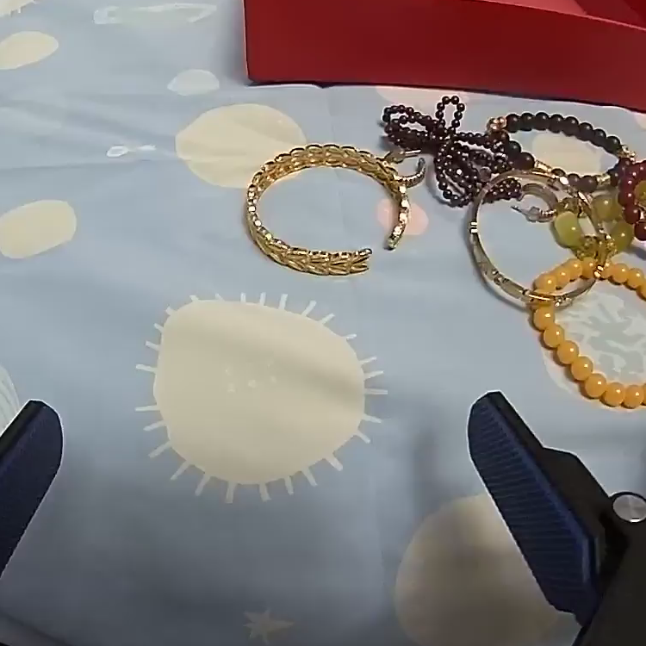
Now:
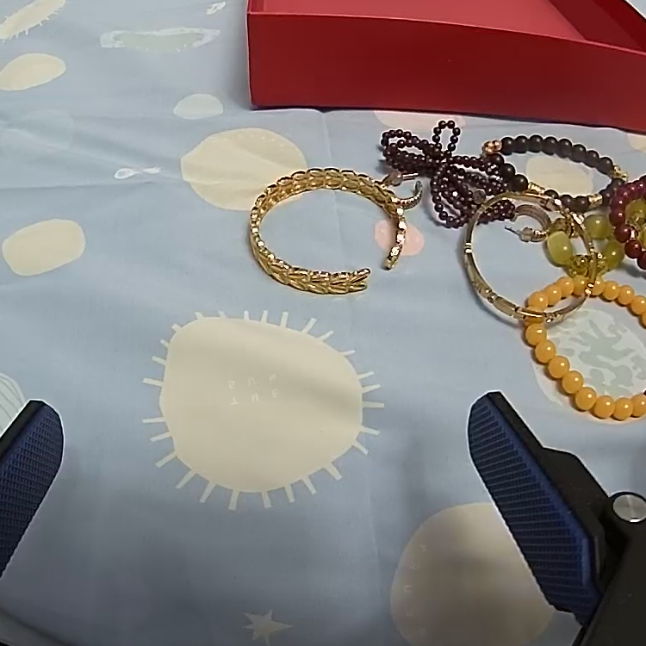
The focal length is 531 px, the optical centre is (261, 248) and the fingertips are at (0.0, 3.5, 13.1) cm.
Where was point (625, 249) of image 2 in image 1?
[634, 231]
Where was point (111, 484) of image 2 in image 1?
[103, 476]
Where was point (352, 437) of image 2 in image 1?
[354, 426]
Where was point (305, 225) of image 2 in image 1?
[304, 203]
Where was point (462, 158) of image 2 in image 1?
[466, 135]
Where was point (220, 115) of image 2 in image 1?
[217, 91]
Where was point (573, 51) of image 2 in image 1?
[579, 27]
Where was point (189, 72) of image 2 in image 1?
[184, 48]
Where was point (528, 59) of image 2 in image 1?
[533, 34]
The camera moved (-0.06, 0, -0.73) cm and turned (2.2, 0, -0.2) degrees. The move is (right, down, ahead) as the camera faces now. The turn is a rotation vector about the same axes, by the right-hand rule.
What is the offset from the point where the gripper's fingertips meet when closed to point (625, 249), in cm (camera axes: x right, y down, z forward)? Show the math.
Same point in image 1: (634, 231)
Lens distortion: too large to triangulate
Depth by eye ≈ 17.7 cm
Right of the camera ≈ 14.7 cm
Down from the camera ≈ 0.0 cm
From the fingertips = (right, down, depth) - fingertips = (14.7, 0.0, 17.7) - (0.0, 3.5, 13.1) = (14.7, -3.5, 4.6) cm
If I closed now, would that point be between the fingertips? no
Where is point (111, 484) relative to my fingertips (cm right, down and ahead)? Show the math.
Same point in image 1: (103, 476)
Lens distortion: too large to triangulate
Depth by eye ≈ 13.7 cm
Right of the camera ≈ -4.3 cm
Down from the camera ≈ 6.8 cm
From the fingertips = (right, down, depth) - fingertips = (-4.3, 6.8, 13.7) - (0.0, 3.5, 13.1) = (-4.3, 3.3, 0.6) cm
If I closed now, would that point be between the fingertips? no
